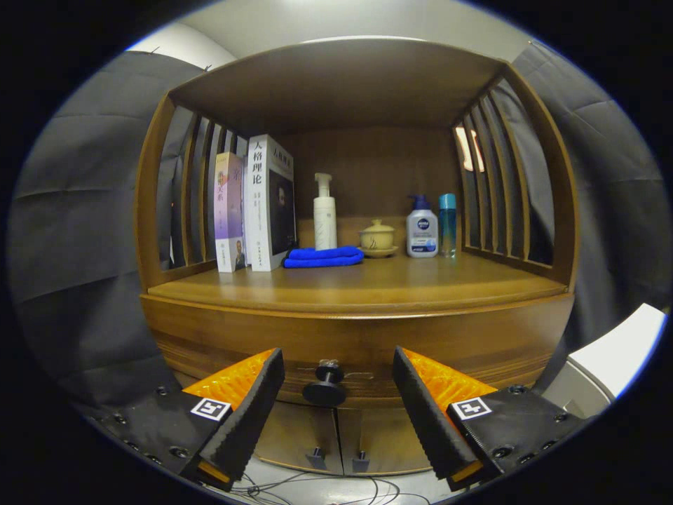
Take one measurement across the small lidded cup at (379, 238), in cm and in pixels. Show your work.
True size: about 7.1 cm
Opposite edges: (359, 238), (395, 238)
Apparent size = 395 - 359 = 36 px
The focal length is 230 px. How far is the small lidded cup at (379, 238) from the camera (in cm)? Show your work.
Depth = focal length * true size / apparent size = 230 * 7.1 / 36 = 45.4 cm
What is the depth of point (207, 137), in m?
0.341
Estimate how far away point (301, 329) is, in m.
0.196
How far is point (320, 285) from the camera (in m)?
0.269
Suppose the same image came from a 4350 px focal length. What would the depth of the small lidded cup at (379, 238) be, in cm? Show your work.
Depth = focal length * true size / apparent size = 4350 * 7.1 / 36 = 857.9 cm
